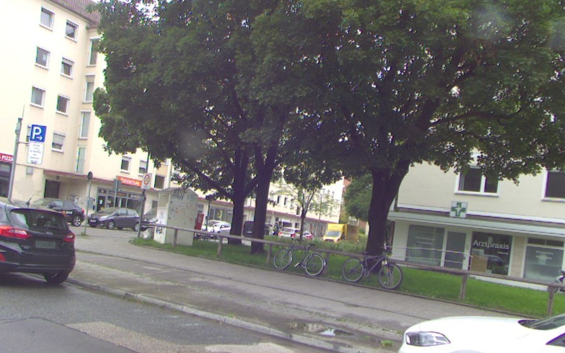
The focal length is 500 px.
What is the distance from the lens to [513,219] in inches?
1016

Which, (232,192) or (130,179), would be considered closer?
(232,192)

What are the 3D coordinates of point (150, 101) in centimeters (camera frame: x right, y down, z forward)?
(-463, -252, 1786)

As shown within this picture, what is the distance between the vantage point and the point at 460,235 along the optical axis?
87.7 ft

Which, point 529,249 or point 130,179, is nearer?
point 529,249

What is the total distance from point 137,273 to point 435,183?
19990 millimetres

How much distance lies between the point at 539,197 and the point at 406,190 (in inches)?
259

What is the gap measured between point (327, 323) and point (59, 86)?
35.2 metres

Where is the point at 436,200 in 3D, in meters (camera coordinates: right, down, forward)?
(8.35, 1.29, 27.58)

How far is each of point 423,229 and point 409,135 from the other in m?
19.2

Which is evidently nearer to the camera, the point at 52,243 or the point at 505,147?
the point at 52,243

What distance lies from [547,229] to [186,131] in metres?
17.6

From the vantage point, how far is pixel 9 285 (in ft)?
27.7

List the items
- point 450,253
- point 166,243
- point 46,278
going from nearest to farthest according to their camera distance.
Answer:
point 46,278 → point 166,243 → point 450,253

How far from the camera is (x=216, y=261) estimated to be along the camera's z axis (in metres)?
15.6

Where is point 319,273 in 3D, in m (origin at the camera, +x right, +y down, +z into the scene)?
(1.08, 2.71, 14.45)

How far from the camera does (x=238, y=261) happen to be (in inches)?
621

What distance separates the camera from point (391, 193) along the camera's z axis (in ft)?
50.6

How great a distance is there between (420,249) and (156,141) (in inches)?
619

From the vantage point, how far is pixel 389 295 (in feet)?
40.6

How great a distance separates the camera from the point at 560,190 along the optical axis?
82.2 feet

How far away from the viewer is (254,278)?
41.6 feet

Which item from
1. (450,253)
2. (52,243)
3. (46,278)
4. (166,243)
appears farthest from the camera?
(450,253)
